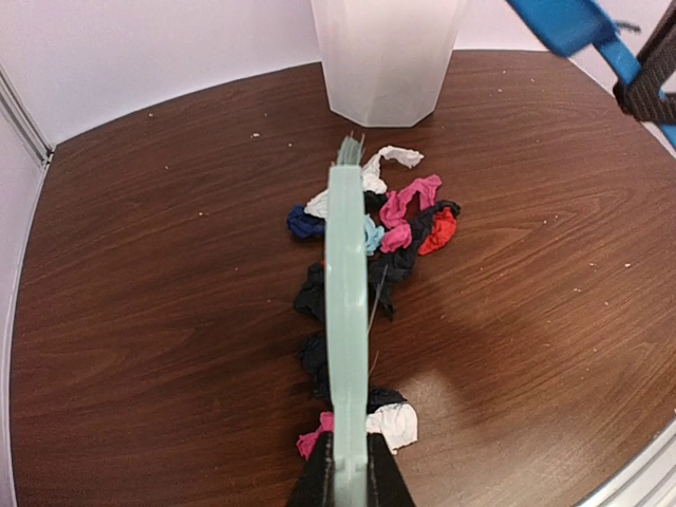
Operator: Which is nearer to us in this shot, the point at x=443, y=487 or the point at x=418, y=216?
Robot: the point at x=443, y=487
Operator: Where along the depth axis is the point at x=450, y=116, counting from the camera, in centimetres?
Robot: 47.3 centimetres
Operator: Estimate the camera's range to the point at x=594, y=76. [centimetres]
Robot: 61.4 centimetres
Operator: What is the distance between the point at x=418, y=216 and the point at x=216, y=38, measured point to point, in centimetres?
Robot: 44.4 centimetres
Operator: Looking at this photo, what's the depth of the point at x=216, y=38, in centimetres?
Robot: 47.2 centimetres
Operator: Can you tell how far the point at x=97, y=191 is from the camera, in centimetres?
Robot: 39.9 centimetres
